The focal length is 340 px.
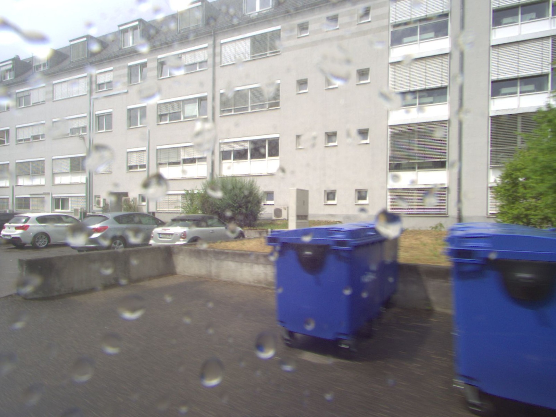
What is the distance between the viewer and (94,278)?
20.9 feet

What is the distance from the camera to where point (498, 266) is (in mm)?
2380

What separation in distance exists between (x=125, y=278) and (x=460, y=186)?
1516 centimetres

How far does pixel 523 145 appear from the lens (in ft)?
50.7

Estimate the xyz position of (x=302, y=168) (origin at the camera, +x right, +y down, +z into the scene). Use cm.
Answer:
(137, -219, 1949)

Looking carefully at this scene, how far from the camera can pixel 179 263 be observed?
783 cm

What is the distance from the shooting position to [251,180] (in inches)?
660

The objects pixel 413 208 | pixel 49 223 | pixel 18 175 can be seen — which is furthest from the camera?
pixel 18 175

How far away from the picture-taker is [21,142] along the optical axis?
30.3 metres

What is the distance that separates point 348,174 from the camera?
18.4 m

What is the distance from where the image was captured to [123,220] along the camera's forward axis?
11.6 m

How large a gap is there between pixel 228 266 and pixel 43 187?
29.3 metres

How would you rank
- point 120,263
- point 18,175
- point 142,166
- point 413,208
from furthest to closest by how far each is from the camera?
1. point 18,175
2. point 142,166
3. point 413,208
4. point 120,263

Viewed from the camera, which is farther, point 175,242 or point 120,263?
point 175,242

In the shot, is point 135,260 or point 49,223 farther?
point 49,223

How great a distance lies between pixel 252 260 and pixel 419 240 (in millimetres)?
6319

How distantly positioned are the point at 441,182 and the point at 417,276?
12.9 metres

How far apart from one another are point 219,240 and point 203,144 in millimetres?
14302

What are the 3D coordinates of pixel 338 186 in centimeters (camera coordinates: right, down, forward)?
(330, -115, 1864)

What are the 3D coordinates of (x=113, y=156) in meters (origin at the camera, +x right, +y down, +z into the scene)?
(-12.50, -3.80, 25.54)

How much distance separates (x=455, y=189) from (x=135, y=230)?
14223mm

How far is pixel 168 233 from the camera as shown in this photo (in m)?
10.4

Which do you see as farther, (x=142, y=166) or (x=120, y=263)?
(x=142, y=166)
